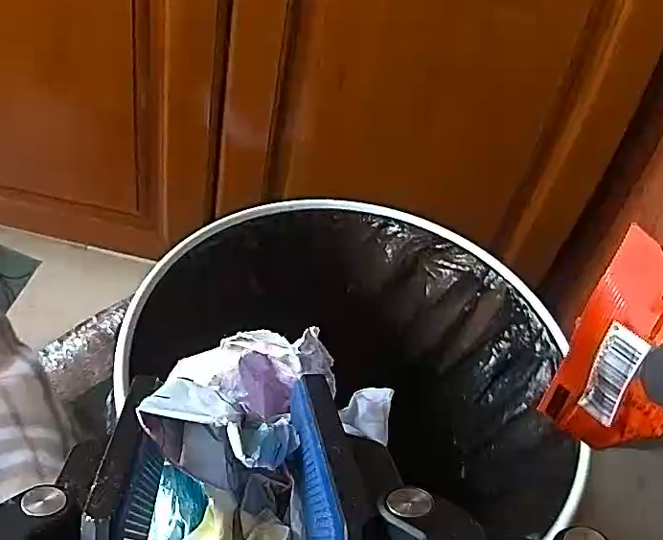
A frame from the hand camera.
Give me the depth of the point at (139, 210). Use cm. Reply in plain English.
Answer: Its depth is about 77 centimetres.
The point at (74, 423) — depth, in cm? Reply in plain English.
Answer: 24 centimetres or so.
Is it the point at (485, 94) or the point at (82, 387) that's farther from the camera? Reply in plain English.
Answer: The point at (485, 94), I'd say.
What's the depth to the point at (255, 289), in cm? Reply in plain English.
Answer: I'd estimate 30 centimetres.
So how far away from us is the point at (168, 42) in this picture, in cm? Reply in plain English.
Answer: That's 57 centimetres.
